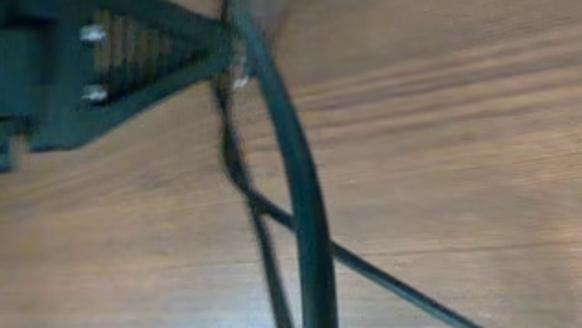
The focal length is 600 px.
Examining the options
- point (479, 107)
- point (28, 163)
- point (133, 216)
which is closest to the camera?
point (479, 107)

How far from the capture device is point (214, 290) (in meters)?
0.434

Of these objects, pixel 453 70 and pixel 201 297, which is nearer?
pixel 453 70

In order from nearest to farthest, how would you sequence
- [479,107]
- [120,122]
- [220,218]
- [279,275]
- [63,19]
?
1. [63,19]
2. [120,122]
3. [479,107]
4. [279,275]
5. [220,218]

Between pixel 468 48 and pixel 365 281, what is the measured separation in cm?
14.7

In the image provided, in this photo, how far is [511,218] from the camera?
0.298 meters

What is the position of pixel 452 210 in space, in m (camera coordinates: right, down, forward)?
(0.087, 0.025, 0.318)

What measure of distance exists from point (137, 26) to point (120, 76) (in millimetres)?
18

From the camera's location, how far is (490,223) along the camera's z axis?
305 millimetres

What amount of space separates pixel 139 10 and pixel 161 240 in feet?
0.939

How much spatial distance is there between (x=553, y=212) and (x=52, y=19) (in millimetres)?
234

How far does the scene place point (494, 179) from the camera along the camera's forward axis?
302 mm

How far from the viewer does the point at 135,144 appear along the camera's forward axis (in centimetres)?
47.6

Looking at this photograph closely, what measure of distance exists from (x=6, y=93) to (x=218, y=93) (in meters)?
0.244

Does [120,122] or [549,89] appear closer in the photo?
[120,122]

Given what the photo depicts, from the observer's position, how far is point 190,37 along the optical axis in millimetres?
226

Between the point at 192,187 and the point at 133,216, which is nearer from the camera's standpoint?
the point at 192,187

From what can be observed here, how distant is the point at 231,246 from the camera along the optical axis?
1.379ft

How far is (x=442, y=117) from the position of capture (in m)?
0.317

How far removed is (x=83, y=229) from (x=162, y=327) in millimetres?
118

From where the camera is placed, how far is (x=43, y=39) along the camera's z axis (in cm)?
18.2

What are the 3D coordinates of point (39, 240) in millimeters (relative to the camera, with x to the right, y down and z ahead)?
(-231, 70, 570)

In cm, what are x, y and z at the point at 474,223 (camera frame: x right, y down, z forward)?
(9.7, 3.1, 31.0)
